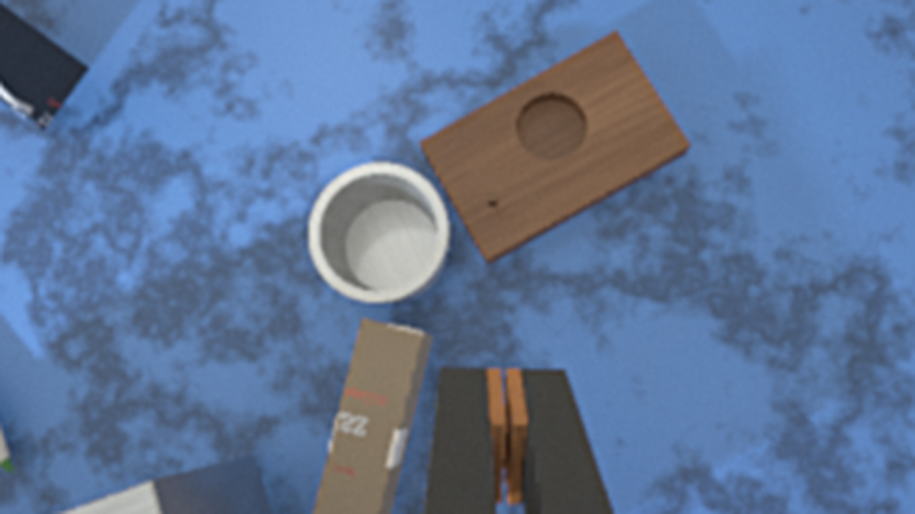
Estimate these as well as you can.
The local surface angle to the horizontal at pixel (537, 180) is 0 degrees.
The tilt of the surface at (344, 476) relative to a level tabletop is 0 degrees.
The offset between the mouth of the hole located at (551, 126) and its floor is 1 centimetre.
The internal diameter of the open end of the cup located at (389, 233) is 5 centimetres.
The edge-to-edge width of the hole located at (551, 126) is 3 centimetres.
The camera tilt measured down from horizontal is 79 degrees.
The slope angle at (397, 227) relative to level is 0 degrees.
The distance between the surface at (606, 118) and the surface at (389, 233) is 10 centimetres.
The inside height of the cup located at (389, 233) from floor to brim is 3 centimetres.
